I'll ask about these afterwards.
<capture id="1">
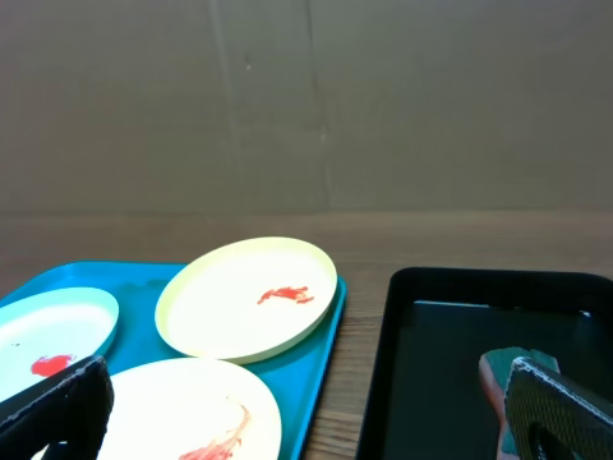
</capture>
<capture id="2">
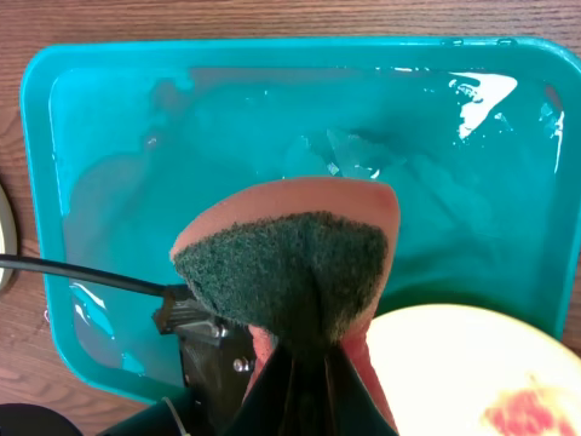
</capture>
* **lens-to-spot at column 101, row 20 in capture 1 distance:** 63 centimetres
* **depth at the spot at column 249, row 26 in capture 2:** 27 centimetres
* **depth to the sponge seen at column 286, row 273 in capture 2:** 9 centimetres
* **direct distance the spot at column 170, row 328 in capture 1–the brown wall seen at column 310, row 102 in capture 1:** 37 centimetres
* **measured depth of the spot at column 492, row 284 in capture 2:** 25 centimetres
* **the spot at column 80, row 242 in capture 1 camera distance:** 67 centimetres
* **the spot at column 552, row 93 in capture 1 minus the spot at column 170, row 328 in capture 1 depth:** 11 centimetres
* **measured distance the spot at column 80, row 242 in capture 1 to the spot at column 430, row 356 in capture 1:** 58 centimetres
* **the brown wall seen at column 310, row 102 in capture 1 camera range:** 60 centimetres
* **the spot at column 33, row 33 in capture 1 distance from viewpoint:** 67 centimetres
